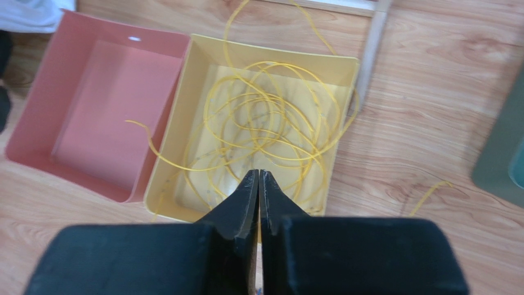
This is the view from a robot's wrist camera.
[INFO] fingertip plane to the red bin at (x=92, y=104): 199 mm
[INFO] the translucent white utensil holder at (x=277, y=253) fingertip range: not in the image
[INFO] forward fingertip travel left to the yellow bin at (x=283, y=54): 168 mm
